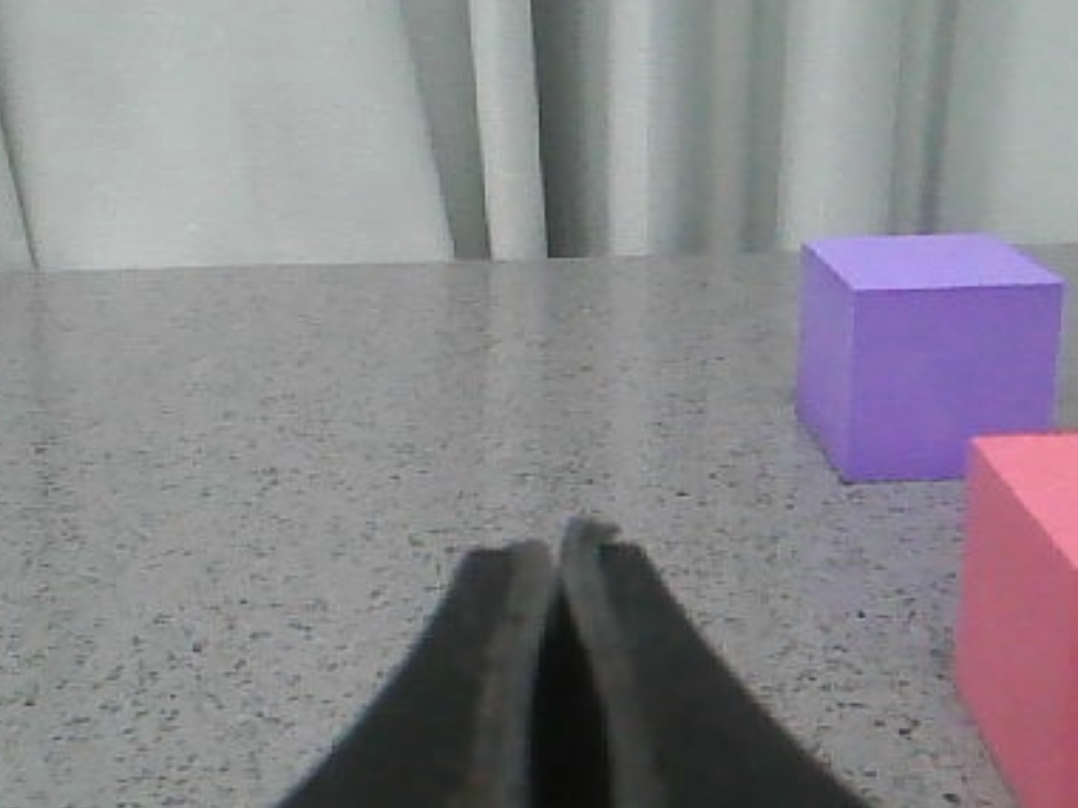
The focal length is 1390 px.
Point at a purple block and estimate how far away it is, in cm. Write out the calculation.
Position in the image: (931, 350)
Edge pixels: (798, 358), (1059, 358)
Apparent span = 1059 - 798 = 261 px
Real span ≈ 8.2 cm
Depth = focal length · real span / apparent span = 1390 · 8.2 / 261 = 43.7 cm
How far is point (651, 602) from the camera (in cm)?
10.6
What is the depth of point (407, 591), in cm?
35.3
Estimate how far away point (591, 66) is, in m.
0.66
